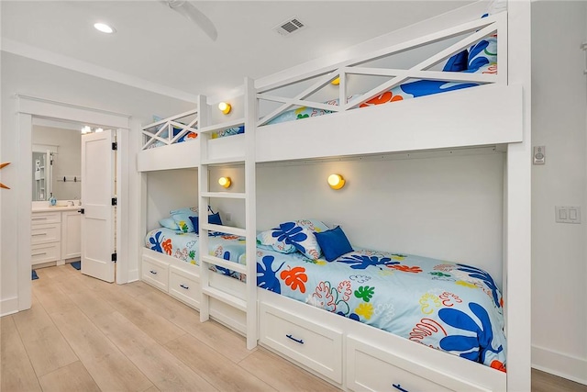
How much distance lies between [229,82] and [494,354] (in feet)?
12.2

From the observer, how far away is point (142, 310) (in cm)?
266

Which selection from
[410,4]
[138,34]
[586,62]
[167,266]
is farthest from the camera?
[167,266]

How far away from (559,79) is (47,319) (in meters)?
4.54

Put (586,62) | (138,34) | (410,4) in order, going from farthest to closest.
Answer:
(138,34), (410,4), (586,62)

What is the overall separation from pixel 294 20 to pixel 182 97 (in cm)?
233

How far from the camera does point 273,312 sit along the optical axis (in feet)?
6.51

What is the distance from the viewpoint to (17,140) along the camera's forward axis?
8.61 feet

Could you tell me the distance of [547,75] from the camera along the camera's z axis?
1829 mm

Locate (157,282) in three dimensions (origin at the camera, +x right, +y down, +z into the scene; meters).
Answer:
(-1.64, 1.04, 3.23)

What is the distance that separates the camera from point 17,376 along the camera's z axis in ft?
5.70

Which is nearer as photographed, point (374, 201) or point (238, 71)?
point (374, 201)

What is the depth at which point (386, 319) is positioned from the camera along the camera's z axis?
1480 mm

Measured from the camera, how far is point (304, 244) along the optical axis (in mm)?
2182

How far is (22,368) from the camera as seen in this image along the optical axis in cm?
182

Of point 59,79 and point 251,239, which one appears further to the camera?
point 59,79

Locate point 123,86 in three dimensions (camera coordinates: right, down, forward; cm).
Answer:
(-212, -136, 334)

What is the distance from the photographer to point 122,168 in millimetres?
3387

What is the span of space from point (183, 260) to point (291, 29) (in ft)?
8.25

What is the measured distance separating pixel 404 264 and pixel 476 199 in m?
0.76

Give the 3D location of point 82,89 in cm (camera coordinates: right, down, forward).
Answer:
(-239, -120, 302)

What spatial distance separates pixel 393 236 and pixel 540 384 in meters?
1.30

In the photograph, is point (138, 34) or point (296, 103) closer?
point (296, 103)
